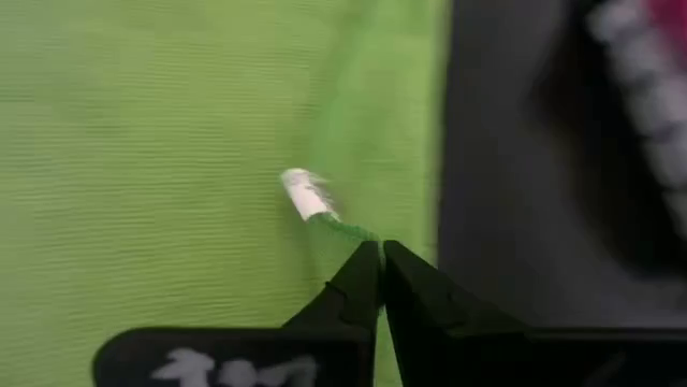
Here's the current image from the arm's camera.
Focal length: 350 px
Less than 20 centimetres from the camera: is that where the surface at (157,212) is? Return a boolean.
true
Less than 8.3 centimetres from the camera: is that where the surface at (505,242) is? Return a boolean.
false
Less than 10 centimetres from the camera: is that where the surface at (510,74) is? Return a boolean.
false
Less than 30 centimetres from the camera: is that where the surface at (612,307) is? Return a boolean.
true
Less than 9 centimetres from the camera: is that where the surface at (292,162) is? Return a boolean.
false
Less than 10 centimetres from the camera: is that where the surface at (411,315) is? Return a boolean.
true
